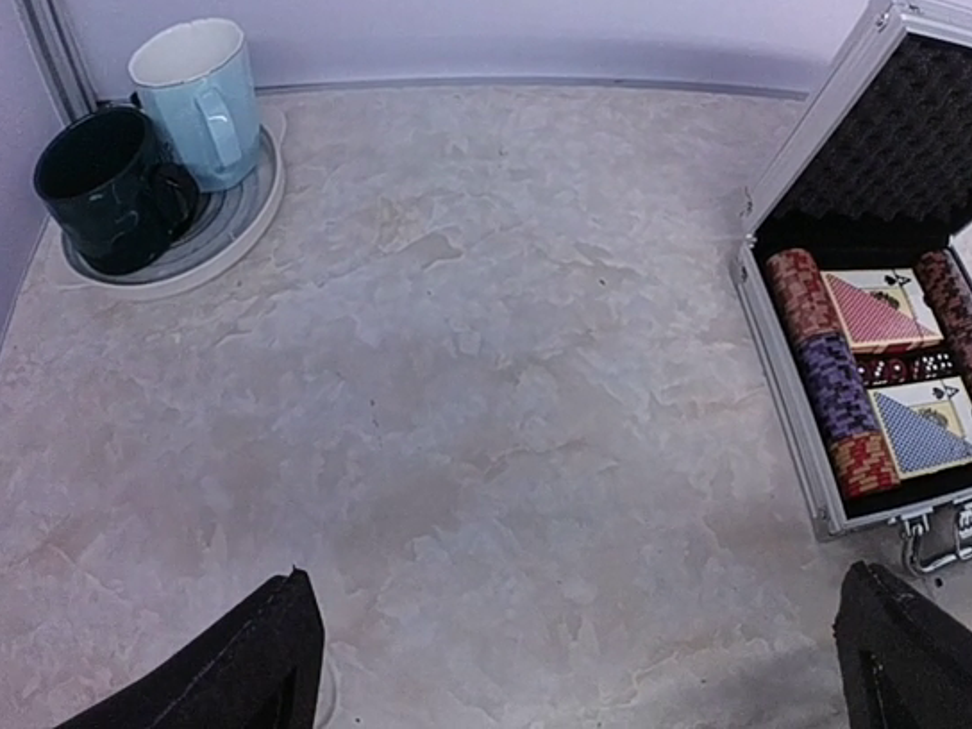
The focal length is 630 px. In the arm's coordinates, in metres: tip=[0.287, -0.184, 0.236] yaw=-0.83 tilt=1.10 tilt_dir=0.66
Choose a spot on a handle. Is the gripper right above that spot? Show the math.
Handle: pixel (218, 120)
Going straight down, the gripper lands at: (499, 676)
Offset right in the image ≈ -0.192 m
Offset up in the image ≈ 0.272 m
Image right, in the arm's axes = (cos(yaw), sin(yaw)) = (cos(-0.83), sin(-0.83)) = (0.675, -0.738)
Image up, in the arm's axes = (-sin(yaw), cos(yaw)) = (0.738, 0.675)
Move = offset right × image right + offset up × image up = -0.192 × (0.675, -0.738) + 0.272 × (0.738, 0.675) = (0.071, 0.325) m
New position = tip + move = (0.287, -0.184) + (0.071, 0.325) = (0.358, 0.141) m
Length of the move = √(0.071² + 0.325²) = 0.333 m
Lined up (within 0.02 m)? 0.333 ≥ 0.02, so no
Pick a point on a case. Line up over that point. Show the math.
Case: pixel (946, 99)
Going straight down, the gripper lands at: (499, 676)
Offset right in the image ≈ 0.234 m
Offset up in the image ≈ 0.266 m
Image right, in the arm's axes = (cos(yaw), sin(yaw)) = (cos(-0.83), sin(-0.83)) = (0.675, -0.738)
Image up, in the arm's axes = (-sin(yaw), cos(yaw)) = (0.738, 0.675)
Move = offset right × image right + offset up × image up = 0.234 × (0.675, -0.738) + 0.266 × (0.738, 0.675) = (0.354, 0.007) m
New position = tip + move = (0.287, -0.184) + (0.354, 0.007) = (0.641, -0.177) m
Length of the move = √(0.354² + 0.007²) = 0.354 m
Lined up already (within 0.02 m)? 0.354 ≥ 0.02, so no
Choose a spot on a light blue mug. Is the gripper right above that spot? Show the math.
Light blue mug: pixel (199, 50)
Going straight down, the gripper lands at: (499, 676)
Offset right in the image ≈ -0.240 m
Offset up in the image ≈ 0.345 m
Image right, in the arm's axes = (cos(yaw), sin(yaw)) = (cos(-0.83), sin(-0.83)) = (0.675, -0.738)
Image up, in the arm's axes = (-sin(yaw), cos(yaw)) = (0.738, 0.675)
Move = offset right × image right + offset up × image up = -0.240 × (0.675, -0.738) + 0.345 × (0.738, 0.675) = (0.093, 0.410) m
New position = tip + move = (0.287, -0.184) + (0.093, 0.410) = (0.380, 0.226) m
Length of the move = √(0.093² + 0.410²) = 0.420 m
Lined up (within 0.02 m)? 0.420 ≥ 0.02, so no
